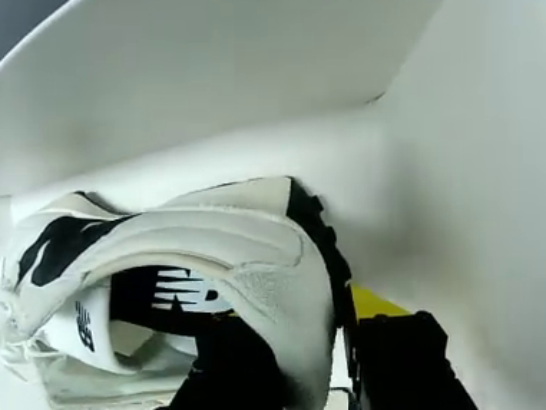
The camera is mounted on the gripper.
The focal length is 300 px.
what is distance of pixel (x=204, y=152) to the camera 18.0 cm
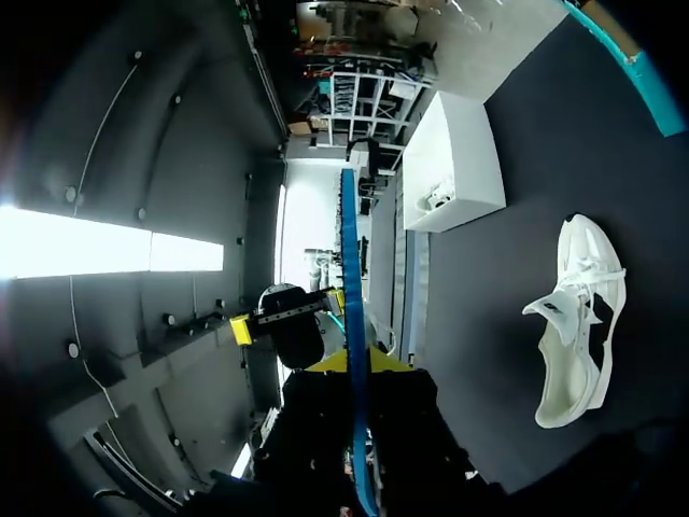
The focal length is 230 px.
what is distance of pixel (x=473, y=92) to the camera 149.2 cm
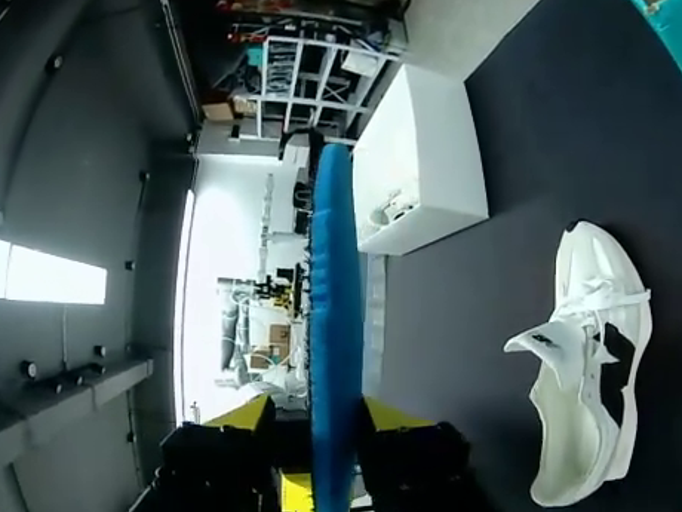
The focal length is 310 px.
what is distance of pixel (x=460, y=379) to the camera 51.9 cm
